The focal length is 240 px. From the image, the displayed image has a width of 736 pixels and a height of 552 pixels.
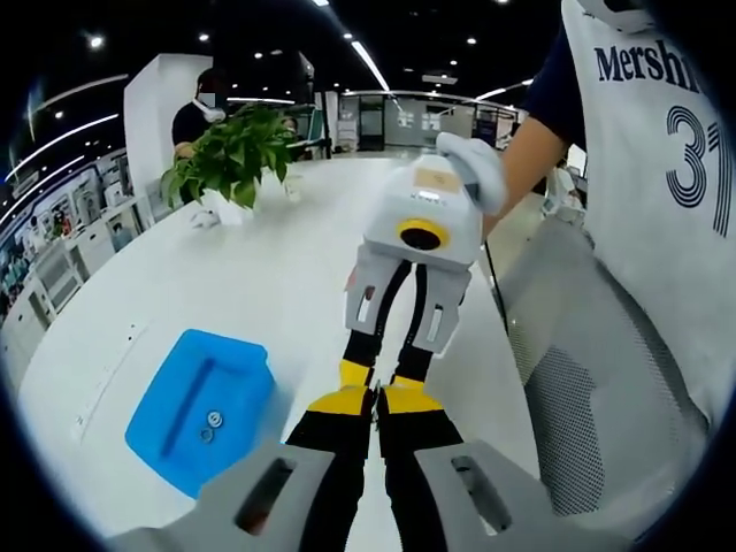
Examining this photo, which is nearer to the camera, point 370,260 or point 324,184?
point 370,260

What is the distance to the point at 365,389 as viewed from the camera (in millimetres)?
111

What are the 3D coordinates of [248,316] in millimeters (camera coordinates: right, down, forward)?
(-182, 57, 321)

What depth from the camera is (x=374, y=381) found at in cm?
24.4

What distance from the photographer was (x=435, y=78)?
13.637 ft

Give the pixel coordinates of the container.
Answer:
[174, 397]

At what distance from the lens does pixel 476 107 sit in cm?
465.3

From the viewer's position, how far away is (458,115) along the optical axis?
4.929 metres

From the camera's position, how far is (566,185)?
1579mm

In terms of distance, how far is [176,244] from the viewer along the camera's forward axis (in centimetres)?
54.0

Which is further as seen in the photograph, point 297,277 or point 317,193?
point 317,193

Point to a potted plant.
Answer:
(231, 161)

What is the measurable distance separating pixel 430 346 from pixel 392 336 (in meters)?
0.143

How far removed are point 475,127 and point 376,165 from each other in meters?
5.449

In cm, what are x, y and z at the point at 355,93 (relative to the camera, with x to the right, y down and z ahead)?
(-45.0, -486.1, 506.3)

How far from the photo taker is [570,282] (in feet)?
0.780

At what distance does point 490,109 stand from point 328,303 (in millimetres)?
6750

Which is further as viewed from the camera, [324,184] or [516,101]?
[516,101]

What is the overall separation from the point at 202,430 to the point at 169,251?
571 mm
